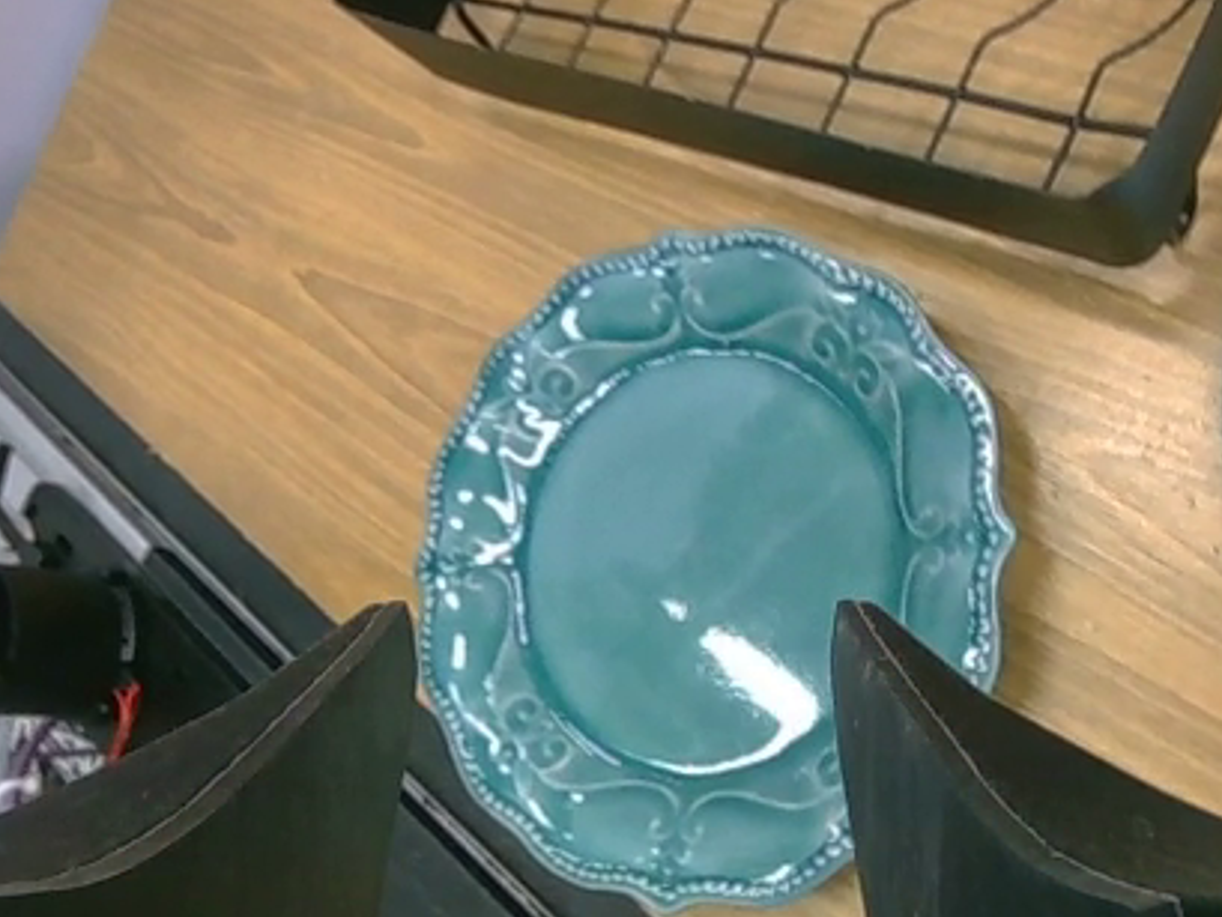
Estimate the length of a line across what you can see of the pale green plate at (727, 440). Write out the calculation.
Real span ≈ 20.0 cm
Edges: (500, 813), (915, 304)
Span in the image = sqrt((915 - 500)^2 + (813 - 304)^2) = 657 px
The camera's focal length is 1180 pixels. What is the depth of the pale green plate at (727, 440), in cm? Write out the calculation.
Distance = focal length * real span / span in the image = 1180 * 20.0 / 657 = 35.9 cm
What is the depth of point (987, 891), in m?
0.076
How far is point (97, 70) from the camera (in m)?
0.612
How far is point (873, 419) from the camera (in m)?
0.339
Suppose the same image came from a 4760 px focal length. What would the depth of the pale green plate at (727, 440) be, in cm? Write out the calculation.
Distance = focal length * real span / span in the image = 4760 * 20.0 / 657 = 144.9 cm
